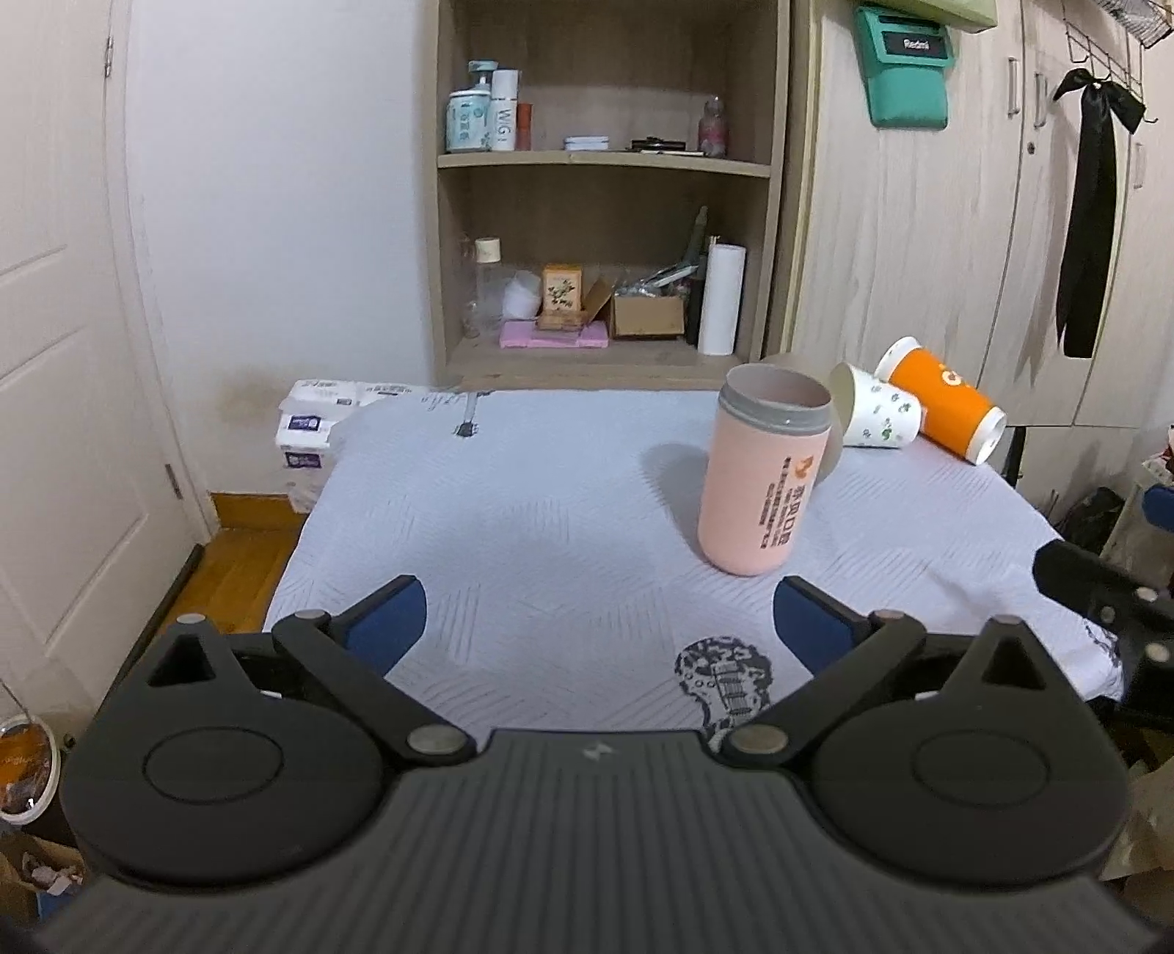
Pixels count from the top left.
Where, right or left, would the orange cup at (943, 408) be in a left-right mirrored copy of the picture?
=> left
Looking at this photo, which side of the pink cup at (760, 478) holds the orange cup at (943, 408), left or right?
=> right
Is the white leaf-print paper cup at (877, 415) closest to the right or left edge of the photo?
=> right
